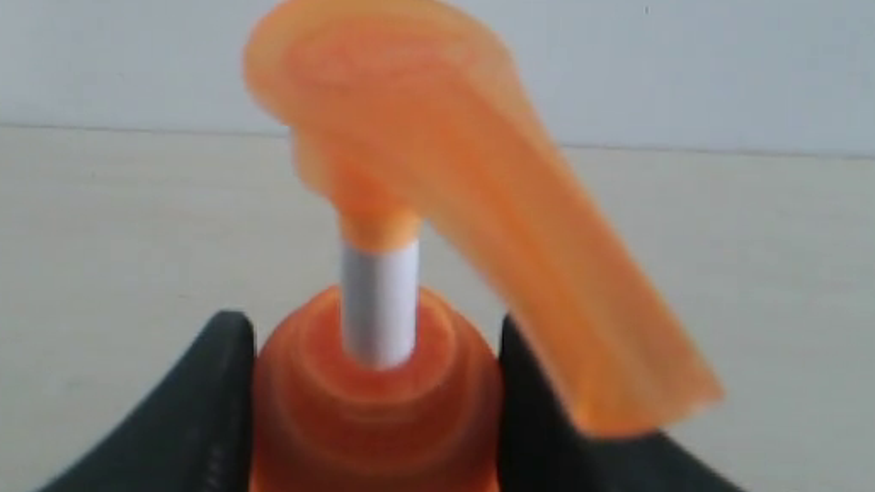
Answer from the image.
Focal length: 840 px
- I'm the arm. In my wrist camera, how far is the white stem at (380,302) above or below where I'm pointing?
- That's 2 centimetres up, gripper frame.
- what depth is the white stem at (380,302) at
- The white stem at (380,302) sits about 10 centimetres away.
